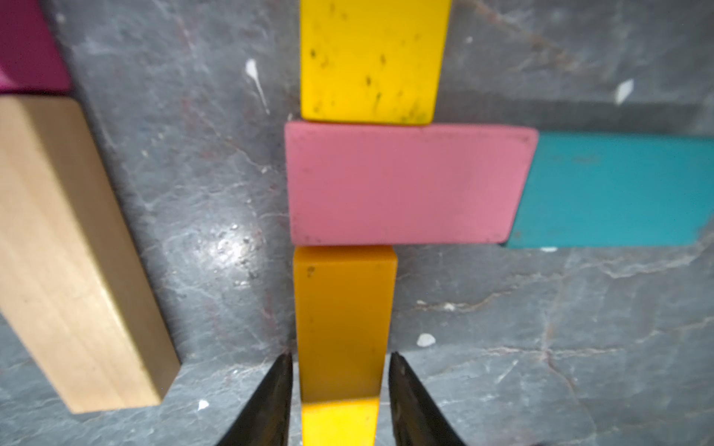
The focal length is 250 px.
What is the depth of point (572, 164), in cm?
6.4
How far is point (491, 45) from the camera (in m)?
0.07
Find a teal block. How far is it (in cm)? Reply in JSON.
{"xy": [613, 189], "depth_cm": 6.8}
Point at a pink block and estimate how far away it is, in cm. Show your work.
Pixel: (385, 184)
Opposite edges: (288, 183), (524, 183)
Span in the image = 524 - 288 = 236 px
Real span ≈ 6.1 cm
Depth = focal length · real span / span in the image = 250 · 6.1 / 236 = 6.5 cm
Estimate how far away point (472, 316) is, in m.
0.10
